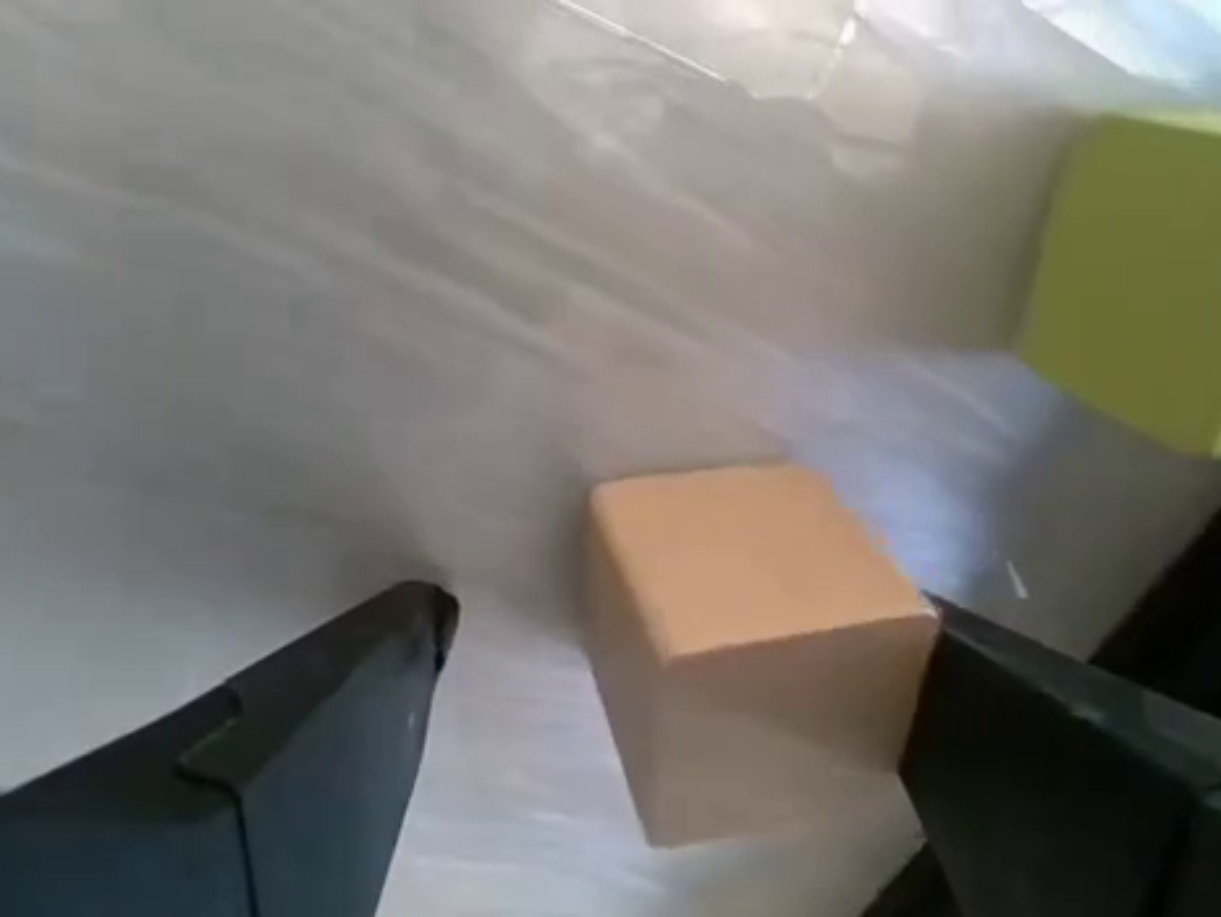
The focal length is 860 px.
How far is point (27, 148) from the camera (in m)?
0.078
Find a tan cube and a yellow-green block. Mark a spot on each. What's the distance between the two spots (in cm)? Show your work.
Tan cube: pixel (753, 643), depth ≈ 8.2 cm
Yellow-green block: pixel (1211, 276), depth ≈ 8.0 cm
Gap across the image ≈ 5.6 cm
Depth gap = 8.2 − 8.0 = 0.2 cm
Distance = √(gap across the image² + depth gap²) = √(5.6² + 0.2²) = 5.6 cm
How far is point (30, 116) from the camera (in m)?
0.077
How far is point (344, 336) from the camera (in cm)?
9.2
